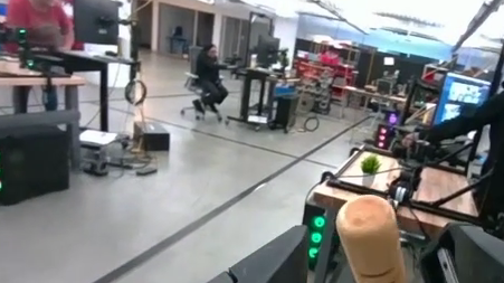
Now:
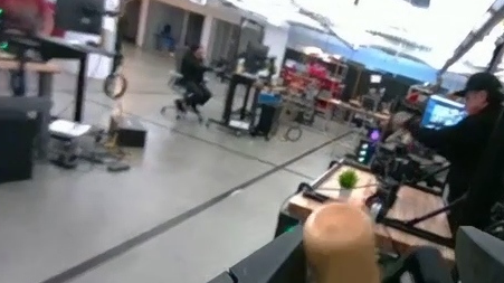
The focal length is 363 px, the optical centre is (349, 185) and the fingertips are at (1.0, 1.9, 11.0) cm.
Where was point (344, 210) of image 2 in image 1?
[369, 203]
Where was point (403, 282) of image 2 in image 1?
[441, 258]
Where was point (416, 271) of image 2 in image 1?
[451, 248]
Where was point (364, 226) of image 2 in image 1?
[387, 216]
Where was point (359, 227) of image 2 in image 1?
[382, 218]
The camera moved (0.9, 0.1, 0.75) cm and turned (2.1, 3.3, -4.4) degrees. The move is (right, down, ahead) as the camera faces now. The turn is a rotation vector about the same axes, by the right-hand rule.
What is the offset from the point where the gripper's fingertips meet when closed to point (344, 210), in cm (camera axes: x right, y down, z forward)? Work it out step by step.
Same point in image 1: (369, 203)
Lens distortion: small
Without the rotation = (369, 203) rotated by (-2.1, -3.3, 4.4) degrees = (346, 217)
Parallax in y = 217 − 210 = 7 px, too small to triangulate
Depth by eye ≈ 9.5 cm
Right of the camera = (x − centre x) × depth ÷ focal length = (344 − 349) × 9.5 ÷ 363 = -0.1 cm
Down from the camera = (y − centre y) × depth ÷ focal length = (210 − 185) × 9.5 ÷ 363 = 0.7 cm
Offset = (right, down, depth) − fingertips = (-0.1, 0.7, 9.5) − (1.0, 1.9, 11.0) = (-1.1, -1.2, -1.5) cm
Between the fingers? maybe
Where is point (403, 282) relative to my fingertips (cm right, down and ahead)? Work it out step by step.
Same point in image 1: (441, 258)
Lens distortion: small
Without the rotation = (441, 258) rotated by (-2.1, -3.3, 4.4) degrees = (413, 277)
Parallax in x = 413 − 403 = 10 px
Pixels from centre = 413 − 349 = 64 px
Depth = (focal length × move right − pixels from centre × move ahead) ÷ parallax = (363 × 0.9 − 64 × 0.75) ÷ 10 = (326.7 − 48) ÷ 10 = 278.7 ÷ 10 = 27.9 cm
Right of the camera = (x − centre x) × depth ÷ focal length = (403 − 349) × 27.9 ÷ 363 = 4.2 cm
Down from the camera = (y − centre y) × depth ÷ focal length = (282 − 185) × 27.9 ÷ 363 = 7.5 cm
Offset = (right, down, depth) − fingertips = (4.2, 7.5, 27.9) − (1.0, 1.9, 11.0) = (3.2, 5.6, 16.9) cm
Between the fingers? no
